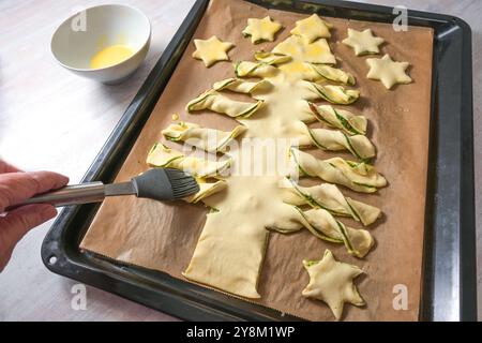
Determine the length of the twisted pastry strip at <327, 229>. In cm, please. around 8.6 cm
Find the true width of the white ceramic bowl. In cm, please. around 11.1 cm
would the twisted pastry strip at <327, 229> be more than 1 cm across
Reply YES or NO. YES
